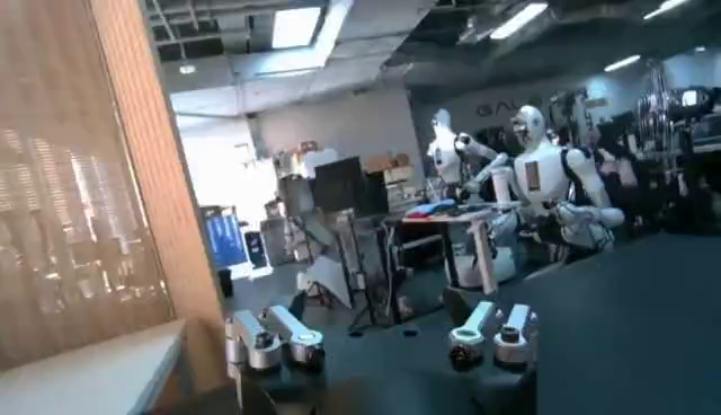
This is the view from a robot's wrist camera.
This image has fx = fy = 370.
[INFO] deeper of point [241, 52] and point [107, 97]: Point [241, 52].
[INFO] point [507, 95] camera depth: 19.0 ft.
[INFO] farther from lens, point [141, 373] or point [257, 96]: Point [257, 96].
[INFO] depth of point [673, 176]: 9.9 ft.
